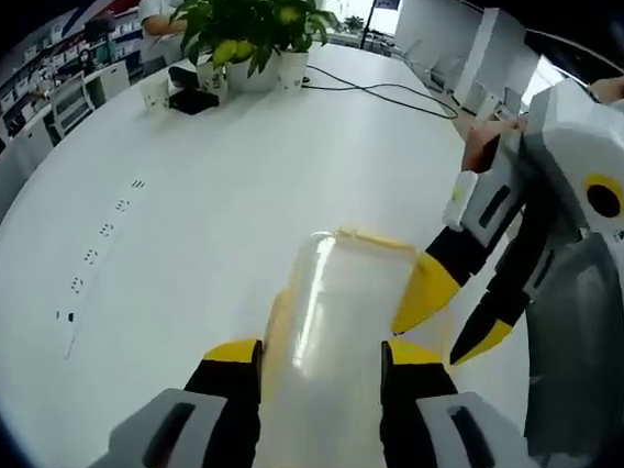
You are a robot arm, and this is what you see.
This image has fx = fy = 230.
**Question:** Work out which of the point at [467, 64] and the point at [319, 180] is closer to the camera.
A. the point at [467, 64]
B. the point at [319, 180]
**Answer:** B.

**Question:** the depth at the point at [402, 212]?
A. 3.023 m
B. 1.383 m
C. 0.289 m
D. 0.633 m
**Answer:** C.

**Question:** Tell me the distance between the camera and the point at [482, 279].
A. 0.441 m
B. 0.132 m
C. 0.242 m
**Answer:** C.

